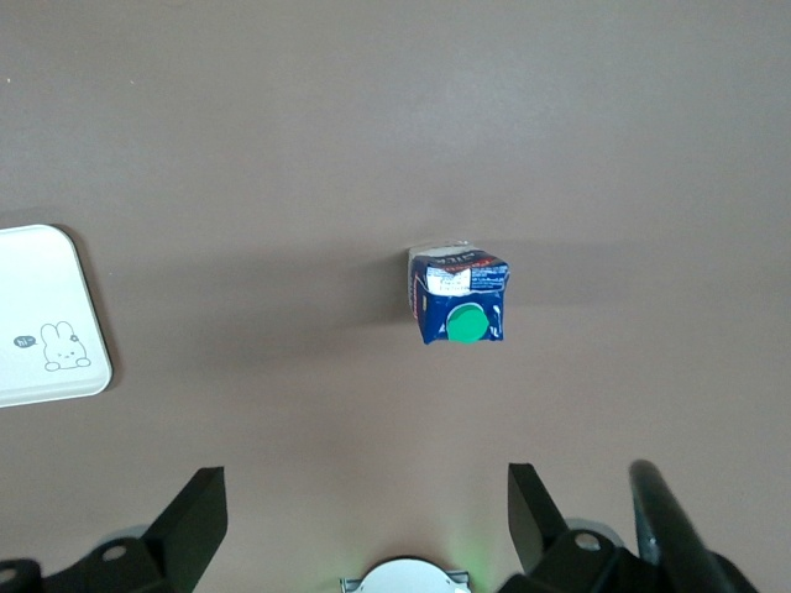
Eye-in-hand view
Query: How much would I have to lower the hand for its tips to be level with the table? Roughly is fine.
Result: 422 millimeters
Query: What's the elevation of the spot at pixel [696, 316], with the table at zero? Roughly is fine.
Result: 0 millimeters
